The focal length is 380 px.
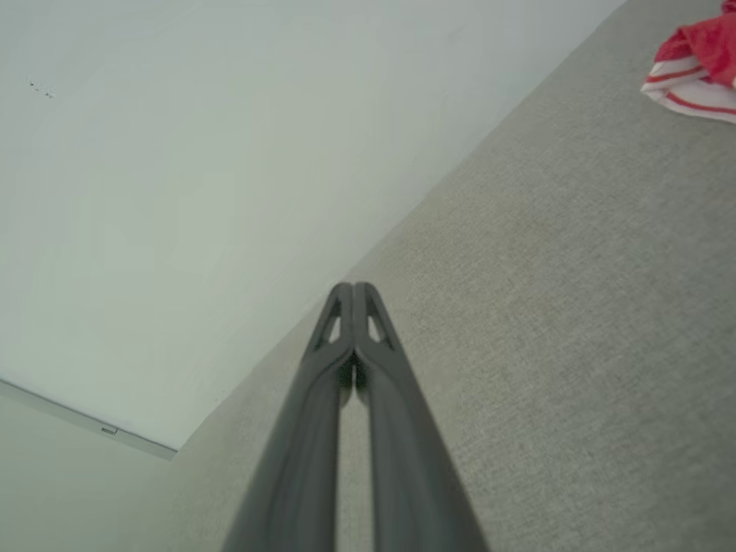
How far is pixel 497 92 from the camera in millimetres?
565

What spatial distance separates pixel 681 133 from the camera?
0.699ft

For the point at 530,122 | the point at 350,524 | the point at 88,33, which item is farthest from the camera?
the point at 88,33

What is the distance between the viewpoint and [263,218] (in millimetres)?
650

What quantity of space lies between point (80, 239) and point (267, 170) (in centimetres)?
38.4

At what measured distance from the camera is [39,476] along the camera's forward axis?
32.25 inches

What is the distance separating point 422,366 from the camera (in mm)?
265

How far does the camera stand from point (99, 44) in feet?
1.650

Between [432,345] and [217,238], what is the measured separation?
52.4cm

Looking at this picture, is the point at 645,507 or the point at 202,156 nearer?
the point at 645,507

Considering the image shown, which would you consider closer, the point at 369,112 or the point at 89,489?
the point at 369,112

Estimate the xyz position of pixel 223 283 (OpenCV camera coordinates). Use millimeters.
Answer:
(-282, 14, 716)

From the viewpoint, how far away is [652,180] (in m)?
0.211

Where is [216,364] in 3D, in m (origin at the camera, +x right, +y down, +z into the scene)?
(-0.342, 0.199, 0.828)

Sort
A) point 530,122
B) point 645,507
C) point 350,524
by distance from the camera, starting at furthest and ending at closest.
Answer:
point 530,122 > point 350,524 > point 645,507

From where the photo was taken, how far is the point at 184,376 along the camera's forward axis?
2.776 feet

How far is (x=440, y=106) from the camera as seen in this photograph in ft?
1.873

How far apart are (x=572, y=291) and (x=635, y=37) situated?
0.245m

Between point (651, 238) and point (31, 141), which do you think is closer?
point (651, 238)

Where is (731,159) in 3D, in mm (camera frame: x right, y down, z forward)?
(177, -57, 183)

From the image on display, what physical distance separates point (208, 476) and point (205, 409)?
0.485m

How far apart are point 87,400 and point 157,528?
54.1 centimetres

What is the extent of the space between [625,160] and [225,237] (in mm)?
600
